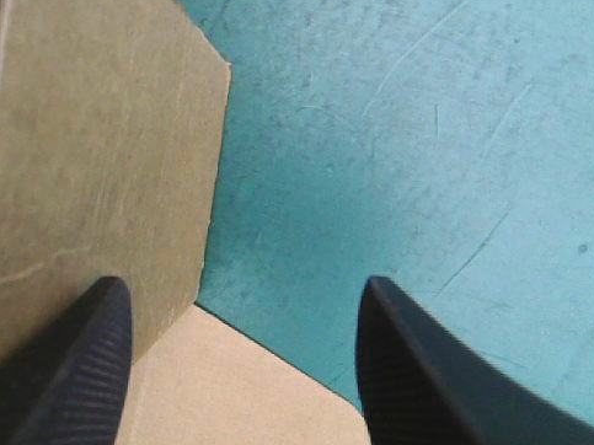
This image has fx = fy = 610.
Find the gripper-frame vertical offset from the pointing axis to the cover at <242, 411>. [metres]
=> down: 0.119
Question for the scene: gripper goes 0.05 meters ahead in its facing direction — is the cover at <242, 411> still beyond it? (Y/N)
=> Y
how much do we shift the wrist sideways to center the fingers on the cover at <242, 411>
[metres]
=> right: 0.002
